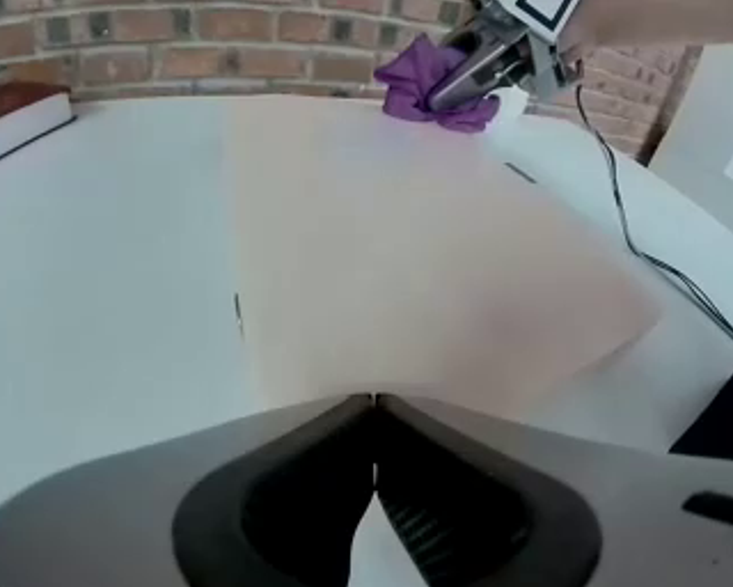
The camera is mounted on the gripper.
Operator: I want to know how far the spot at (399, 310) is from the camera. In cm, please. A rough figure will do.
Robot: 16 centimeters
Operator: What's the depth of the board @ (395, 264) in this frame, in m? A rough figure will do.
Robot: 0.18 meters
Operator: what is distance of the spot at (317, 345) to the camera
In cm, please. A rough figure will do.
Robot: 15 centimeters
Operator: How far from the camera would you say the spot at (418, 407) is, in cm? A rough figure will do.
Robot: 10 centimeters
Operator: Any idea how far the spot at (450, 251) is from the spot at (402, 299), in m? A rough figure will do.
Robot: 0.06 meters
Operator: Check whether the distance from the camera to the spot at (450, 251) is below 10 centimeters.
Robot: No
